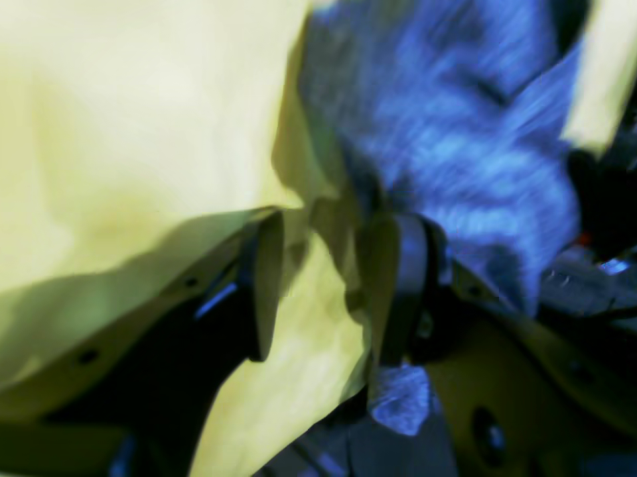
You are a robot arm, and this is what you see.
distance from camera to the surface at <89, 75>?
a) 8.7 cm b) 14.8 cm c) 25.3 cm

a)

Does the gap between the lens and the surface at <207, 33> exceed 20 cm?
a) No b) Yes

a)

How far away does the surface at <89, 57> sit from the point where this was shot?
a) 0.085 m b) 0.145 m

a)

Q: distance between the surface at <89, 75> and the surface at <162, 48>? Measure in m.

0.019 m

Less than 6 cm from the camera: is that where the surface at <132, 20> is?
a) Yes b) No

b)

